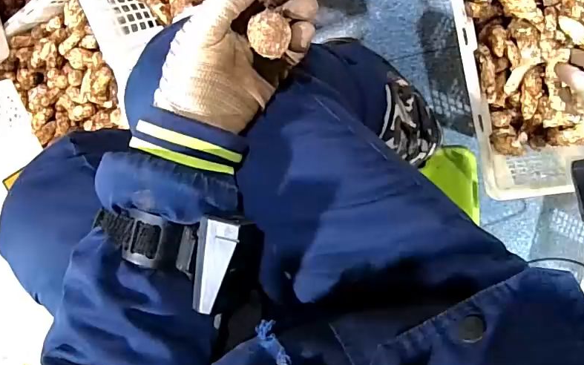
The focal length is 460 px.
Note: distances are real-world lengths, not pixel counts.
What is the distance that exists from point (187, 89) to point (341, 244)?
16.1cm

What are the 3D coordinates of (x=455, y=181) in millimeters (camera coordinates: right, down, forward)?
(243, -5, 648)

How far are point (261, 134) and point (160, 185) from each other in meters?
0.10

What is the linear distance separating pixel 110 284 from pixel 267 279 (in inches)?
5.34

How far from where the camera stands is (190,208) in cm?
28.8

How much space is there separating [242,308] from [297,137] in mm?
142

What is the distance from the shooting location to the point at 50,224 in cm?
37.1

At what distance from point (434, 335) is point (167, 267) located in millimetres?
179

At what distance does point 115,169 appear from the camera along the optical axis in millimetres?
283

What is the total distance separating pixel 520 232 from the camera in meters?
0.78

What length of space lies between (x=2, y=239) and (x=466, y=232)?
45.5 centimetres

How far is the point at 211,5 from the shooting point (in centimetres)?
27.6

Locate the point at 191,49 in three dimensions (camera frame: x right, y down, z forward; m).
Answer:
(-0.065, -0.085, 0.278)

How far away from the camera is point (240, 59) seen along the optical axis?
305 millimetres

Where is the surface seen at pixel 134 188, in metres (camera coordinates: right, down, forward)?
(-0.101, 0.002, 0.279)

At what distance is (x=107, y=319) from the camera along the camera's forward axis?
0.895 feet

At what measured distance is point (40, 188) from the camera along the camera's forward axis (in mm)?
376

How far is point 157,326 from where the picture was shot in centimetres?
28.7
